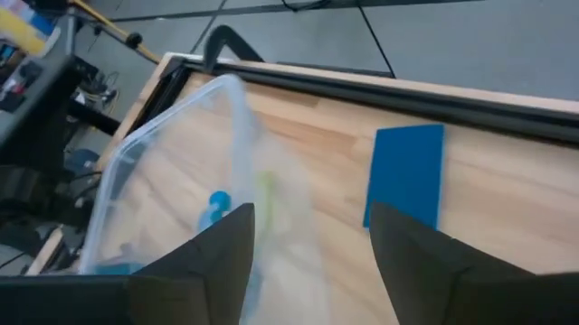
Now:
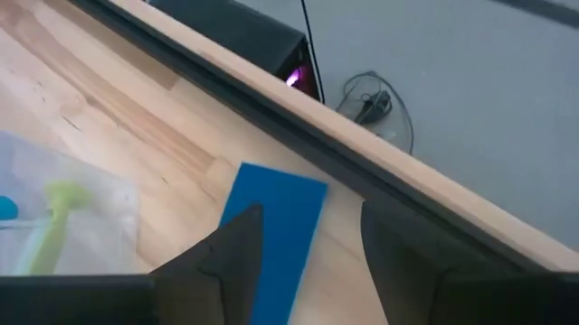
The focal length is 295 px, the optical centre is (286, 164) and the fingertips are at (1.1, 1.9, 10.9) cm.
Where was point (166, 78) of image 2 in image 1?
[311, 101]
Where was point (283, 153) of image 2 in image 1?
[404, 118]
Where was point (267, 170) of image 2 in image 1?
[396, 129]
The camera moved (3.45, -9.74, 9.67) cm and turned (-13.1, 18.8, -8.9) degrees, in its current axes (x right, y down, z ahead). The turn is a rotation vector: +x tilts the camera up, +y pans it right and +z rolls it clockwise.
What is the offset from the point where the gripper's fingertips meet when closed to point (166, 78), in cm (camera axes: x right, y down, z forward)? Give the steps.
Same point in image 1: (311, 101)
Lens distortion: small
With the camera's turn undone = (311, 101) rotated by (13.1, -18.8, 8.9) degrees = (227, 20)
Shift in x = 227 - 166 = 61 px
Pixels from centre = 227 - 286 = -59 px
Depth = (focal length * move right - pixels from centre * move ahead) / shift = (295 * 3.45 - (-59) * 9.67) / 61 = (1017.75 - (-570.53)) / 61 = 1588.28 / 61 = 26.0 cm
Right of the camera = (x - centre x) * depth / focal length = (166 - 286) * 26.0 / 295 = -10.6 cm
Down from the camera = (y - centre y) * depth / focal length = (78 - 164) * 26.0 / 295 = -7.6 cm
From the fingertips = (right, down, depth) - fingertips = (-10.6, -7.6, 26.0) - (1.1, 1.9, 10.9) = (-11.7, -9.5, 15.1) cm
Would the fingertips close on that exact spot? no
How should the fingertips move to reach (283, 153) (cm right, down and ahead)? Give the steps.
Same point in image 1: (404, 118)
Lens distortion: small
With the camera's turn undone = (404, 118) rotated by (13.1, -18.8, 8.9) degrees = (316, 63)
Shift in y = 63 - 153 = -90 px
Pixels from centre = 63 - 164 = -101 px
Depth = (focal length * move down - pixels from centre * move ahead) / shift = (295 * (-9.74) - (-101) * 9.67) / (-90) = (-2873.3 - (-976.67)) / (-90) = -1896.63 / (-90) = 21.1 cm
Right of the camera = (x - centre x) * depth / focal length = (283 - 286) * 21.1 / 295 = -0.2 cm
Down from the camera = (y - centre y) * depth / focal length = (153 - 164) * 21.1 / 295 = -0.8 cm
From the fingertips = (right, down, depth) - fingertips = (-0.2, -0.8, 21.1) - (1.1, 1.9, 10.9) = (-1.3, -2.7, 10.2) cm
Would the fingertips close on that exact spot? no
